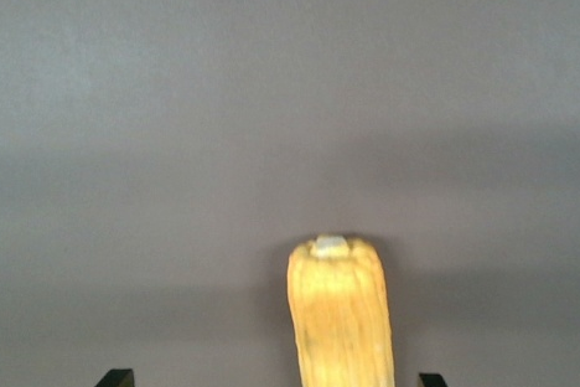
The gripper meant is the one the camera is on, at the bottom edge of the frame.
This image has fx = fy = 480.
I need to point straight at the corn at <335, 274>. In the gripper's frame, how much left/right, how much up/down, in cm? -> right: 2.3 / up: 2.0
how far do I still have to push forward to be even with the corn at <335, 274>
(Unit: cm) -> 6.9
